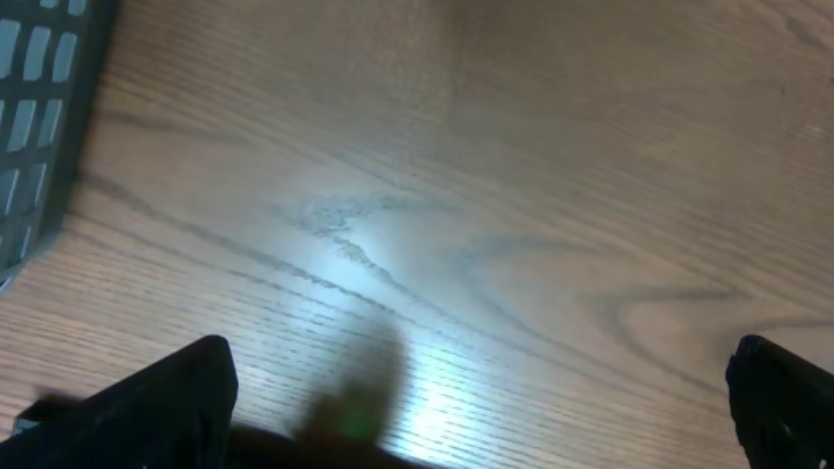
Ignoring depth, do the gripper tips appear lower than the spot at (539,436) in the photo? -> No.
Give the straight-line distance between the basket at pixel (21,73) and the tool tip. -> Approximately 27.0 cm.
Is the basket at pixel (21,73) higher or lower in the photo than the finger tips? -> Higher.
